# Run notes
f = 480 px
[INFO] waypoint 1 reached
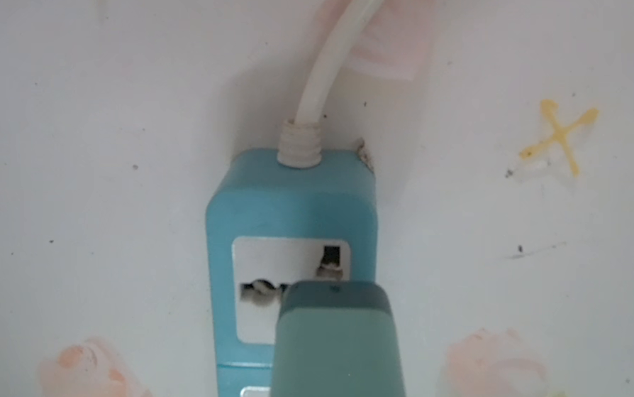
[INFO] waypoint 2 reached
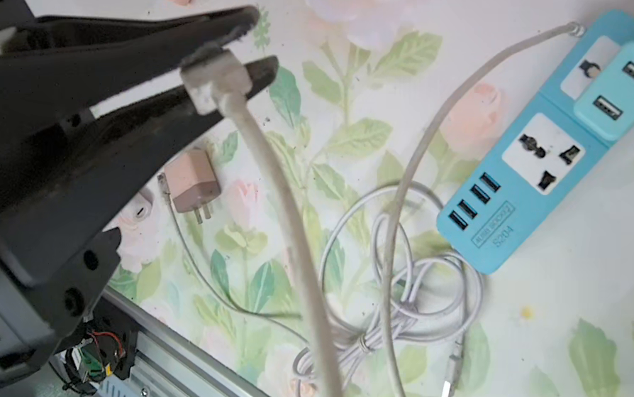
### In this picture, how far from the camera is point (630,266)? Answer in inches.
approximately 11.4 inches

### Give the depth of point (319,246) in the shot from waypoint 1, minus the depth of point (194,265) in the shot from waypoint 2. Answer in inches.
-14.2 inches

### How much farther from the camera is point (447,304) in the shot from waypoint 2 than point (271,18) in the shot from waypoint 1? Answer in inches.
8.4 inches

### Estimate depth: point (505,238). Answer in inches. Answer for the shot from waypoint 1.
approximately 6.6 inches

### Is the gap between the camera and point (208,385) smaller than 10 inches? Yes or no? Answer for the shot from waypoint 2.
no

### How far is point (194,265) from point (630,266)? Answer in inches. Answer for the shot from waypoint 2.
approximately 15.0 inches

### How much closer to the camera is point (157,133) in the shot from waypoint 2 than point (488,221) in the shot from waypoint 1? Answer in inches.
1.6 inches

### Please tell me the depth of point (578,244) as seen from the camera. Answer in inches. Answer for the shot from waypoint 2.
approximately 11.9 inches

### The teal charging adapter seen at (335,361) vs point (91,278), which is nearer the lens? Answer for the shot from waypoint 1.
the teal charging adapter seen at (335,361)

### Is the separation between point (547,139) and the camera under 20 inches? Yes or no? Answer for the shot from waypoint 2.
yes

